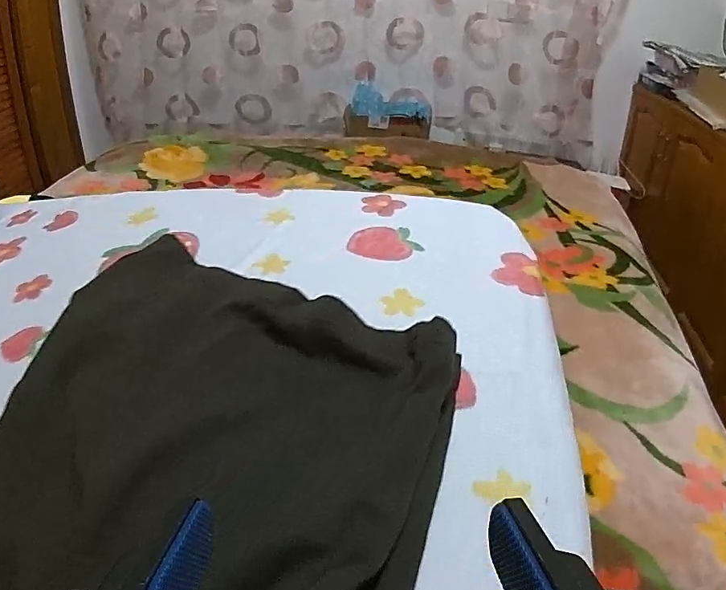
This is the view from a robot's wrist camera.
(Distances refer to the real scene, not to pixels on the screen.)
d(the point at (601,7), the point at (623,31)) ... 0.13 meters
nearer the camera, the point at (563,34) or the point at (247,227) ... the point at (247,227)
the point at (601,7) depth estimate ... 1.59 meters
